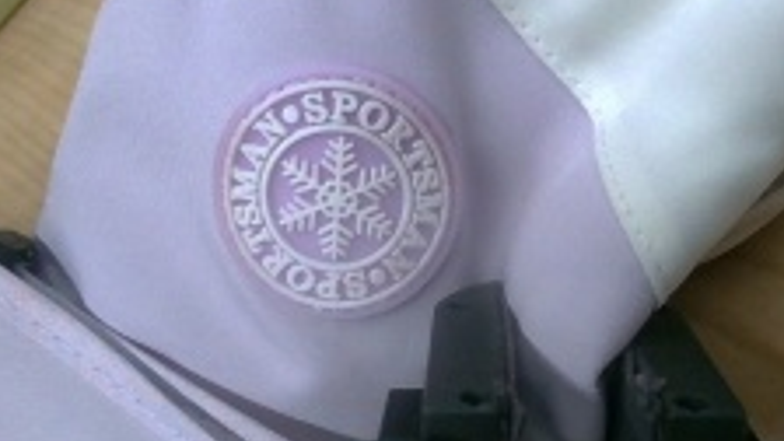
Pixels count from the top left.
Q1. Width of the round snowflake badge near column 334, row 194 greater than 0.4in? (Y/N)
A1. Y

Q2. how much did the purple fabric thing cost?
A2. i can't tell its price from the photo.

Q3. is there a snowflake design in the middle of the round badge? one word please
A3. yes

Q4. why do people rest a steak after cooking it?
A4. resting lets the juices settle so less runs out when you cut it.

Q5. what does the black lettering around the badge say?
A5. the lettering is whitish, not black; it says sportsman

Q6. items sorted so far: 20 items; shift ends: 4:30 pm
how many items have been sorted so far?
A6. 20 items

